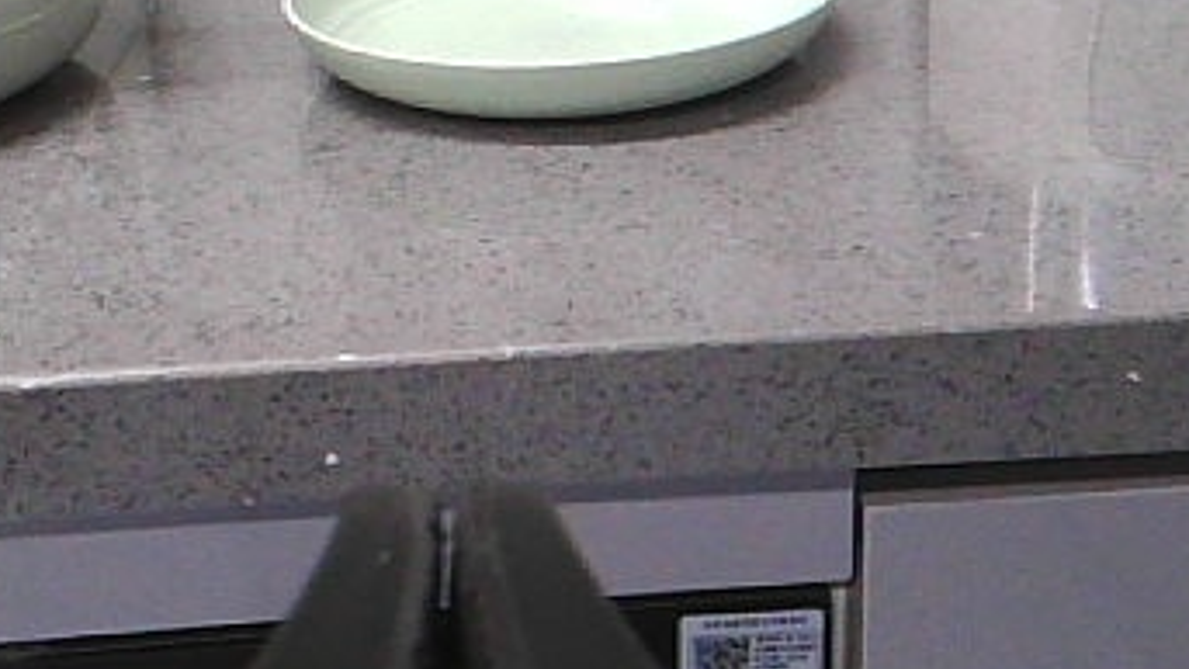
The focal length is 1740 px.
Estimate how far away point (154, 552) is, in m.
0.46
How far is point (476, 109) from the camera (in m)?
0.55
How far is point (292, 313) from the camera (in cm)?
44.8
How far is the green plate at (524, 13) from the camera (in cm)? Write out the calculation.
Real size ≈ 18.7 cm
Opposite edges: (285, 13), (823, 13)
Apparent size = 823 − 285 = 538 px
Distance = focal length × real size ÷ apparent size = 1740 × 18.7 ÷ 538 = 60.5 cm
